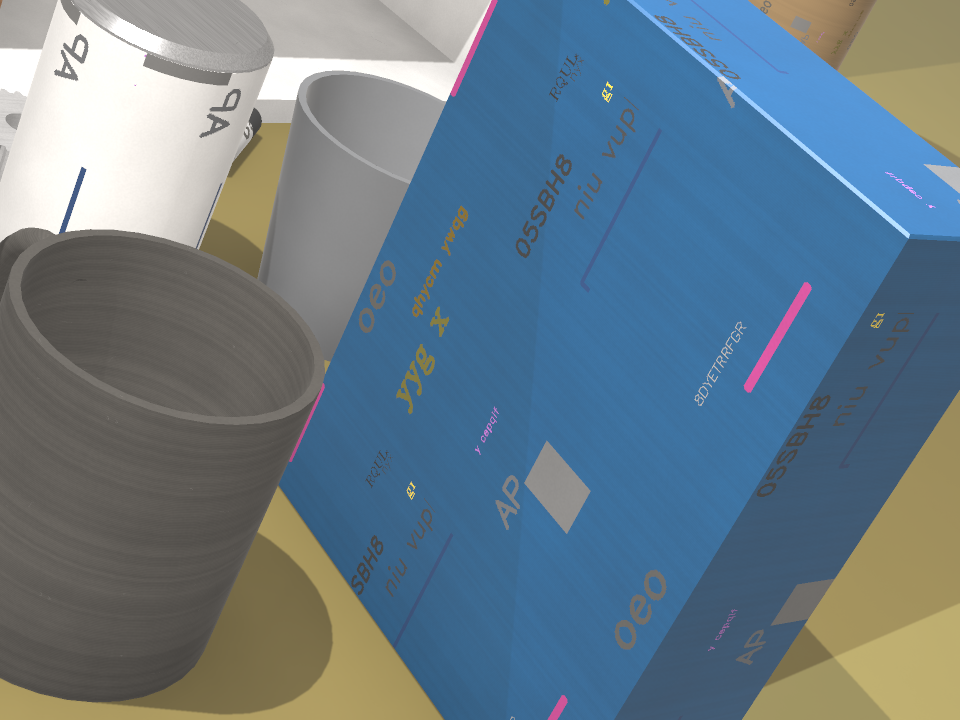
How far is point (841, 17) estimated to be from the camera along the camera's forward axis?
0.865 meters

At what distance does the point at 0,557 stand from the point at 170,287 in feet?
0.304

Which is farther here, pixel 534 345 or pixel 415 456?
pixel 415 456

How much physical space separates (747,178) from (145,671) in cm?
20.7

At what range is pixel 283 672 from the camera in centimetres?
51.8

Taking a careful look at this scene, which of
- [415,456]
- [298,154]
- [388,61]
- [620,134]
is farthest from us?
[388,61]

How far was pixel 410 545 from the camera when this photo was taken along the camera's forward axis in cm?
54.0

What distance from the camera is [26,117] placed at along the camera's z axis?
610mm

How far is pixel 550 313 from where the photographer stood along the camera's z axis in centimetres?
49.2

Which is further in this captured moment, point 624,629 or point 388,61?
point 388,61

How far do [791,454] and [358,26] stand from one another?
0.560 meters

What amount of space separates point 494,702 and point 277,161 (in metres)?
0.354

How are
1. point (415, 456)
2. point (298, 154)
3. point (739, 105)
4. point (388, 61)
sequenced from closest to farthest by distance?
point (739, 105) < point (415, 456) < point (298, 154) < point (388, 61)

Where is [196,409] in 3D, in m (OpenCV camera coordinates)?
(-0.083, 0.014, 0.519)

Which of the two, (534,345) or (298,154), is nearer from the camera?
(534,345)

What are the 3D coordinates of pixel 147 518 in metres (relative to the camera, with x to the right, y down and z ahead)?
(-0.083, 0.040, 0.445)

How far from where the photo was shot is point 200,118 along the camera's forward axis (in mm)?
593

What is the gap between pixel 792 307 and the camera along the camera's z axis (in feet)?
1.403

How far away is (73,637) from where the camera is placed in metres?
0.463

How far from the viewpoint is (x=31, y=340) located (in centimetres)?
43.2

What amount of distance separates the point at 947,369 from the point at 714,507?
7.0 cm

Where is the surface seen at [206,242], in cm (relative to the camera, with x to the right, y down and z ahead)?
(-10.9, -4.7, 70.9)

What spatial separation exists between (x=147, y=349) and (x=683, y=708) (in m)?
0.184
